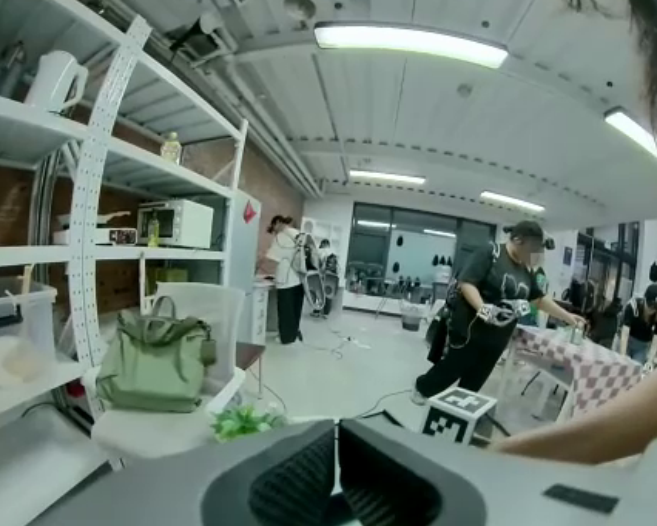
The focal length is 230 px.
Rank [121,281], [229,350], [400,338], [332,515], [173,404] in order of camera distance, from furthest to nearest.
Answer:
[400,338] > [121,281] > [229,350] > [173,404] > [332,515]

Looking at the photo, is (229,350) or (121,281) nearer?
(229,350)

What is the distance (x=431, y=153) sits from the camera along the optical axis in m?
3.125

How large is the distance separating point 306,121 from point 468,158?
90.33 inches

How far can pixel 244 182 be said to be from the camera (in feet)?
9.076

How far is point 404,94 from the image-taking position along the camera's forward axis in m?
2.157

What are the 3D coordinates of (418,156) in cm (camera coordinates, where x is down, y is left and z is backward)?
(-155.4, -126.1, -315.7)

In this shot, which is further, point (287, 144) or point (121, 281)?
point (287, 144)

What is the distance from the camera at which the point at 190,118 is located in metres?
1.245

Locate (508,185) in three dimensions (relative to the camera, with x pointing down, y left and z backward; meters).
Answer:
(-1.376, -2.894, -3.251)

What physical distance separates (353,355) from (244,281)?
1462 millimetres

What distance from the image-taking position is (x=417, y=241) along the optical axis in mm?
4328

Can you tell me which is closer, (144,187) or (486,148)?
(144,187)

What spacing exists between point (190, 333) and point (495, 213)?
5.164 m

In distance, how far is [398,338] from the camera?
3292mm

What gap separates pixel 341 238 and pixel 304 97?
2.625 m

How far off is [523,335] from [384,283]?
3.170 meters

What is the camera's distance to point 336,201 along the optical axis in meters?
4.694

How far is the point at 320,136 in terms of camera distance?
3303 mm

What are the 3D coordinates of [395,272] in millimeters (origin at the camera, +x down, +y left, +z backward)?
(157, -1282, -4367)

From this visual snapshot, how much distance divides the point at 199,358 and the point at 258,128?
2.509 meters

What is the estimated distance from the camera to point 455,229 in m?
4.201

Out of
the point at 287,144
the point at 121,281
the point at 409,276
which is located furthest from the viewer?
the point at 409,276
